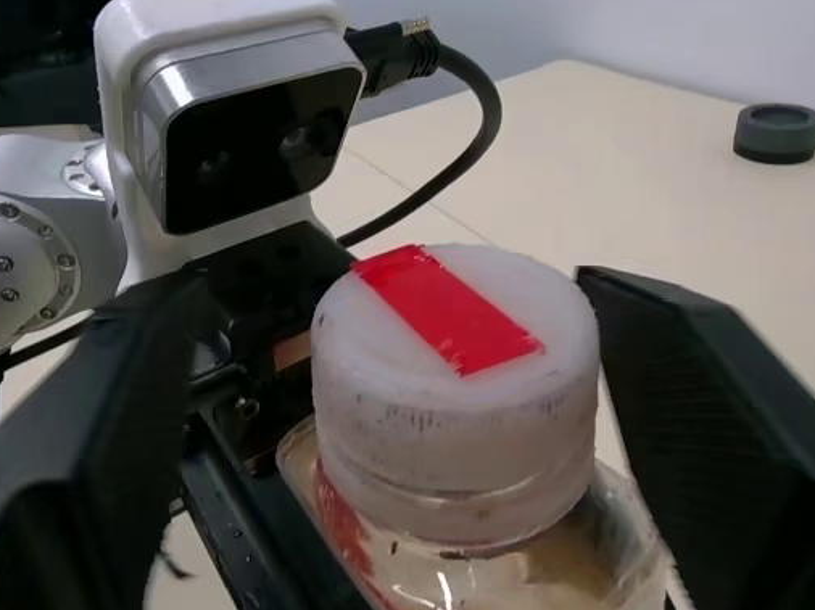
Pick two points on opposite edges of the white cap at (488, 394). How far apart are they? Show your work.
Physical size ≈ 3.6 cm
Edge pixels: (314, 394), (596, 394)
Apparent size = 596 - 314 = 282 px
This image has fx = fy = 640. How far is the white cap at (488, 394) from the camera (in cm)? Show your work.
Distance = focal length * physical size / apparent size = 640 * 3.6 / 282 = 8.2 cm
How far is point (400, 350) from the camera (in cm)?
8.2
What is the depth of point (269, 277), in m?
0.150
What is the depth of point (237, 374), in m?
0.139
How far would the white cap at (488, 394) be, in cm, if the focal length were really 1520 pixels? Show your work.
Distance = focal length * physical size / apparent size = 1520 * 3.6 / 282 = 19.4 cm
